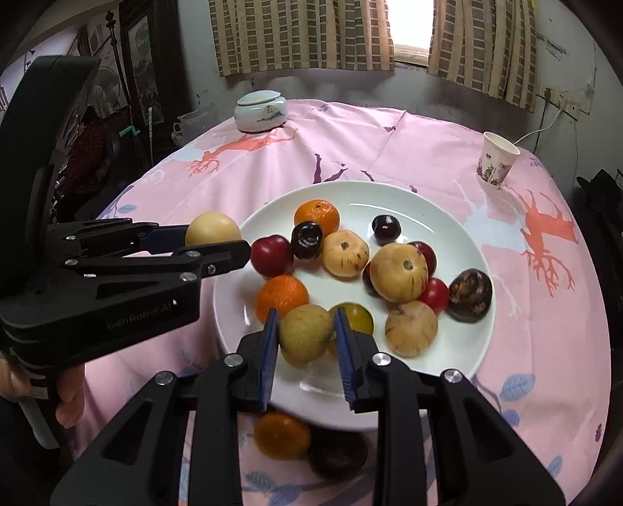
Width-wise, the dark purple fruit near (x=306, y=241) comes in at 2.7 cm.
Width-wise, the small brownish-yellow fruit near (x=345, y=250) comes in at 4.2 cm.
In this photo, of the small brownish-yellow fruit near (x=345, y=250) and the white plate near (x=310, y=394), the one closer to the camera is the white plate.
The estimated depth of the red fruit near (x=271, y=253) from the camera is 20.8 cm.
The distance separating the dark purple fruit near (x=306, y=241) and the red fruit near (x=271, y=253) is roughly 3.2 cm.
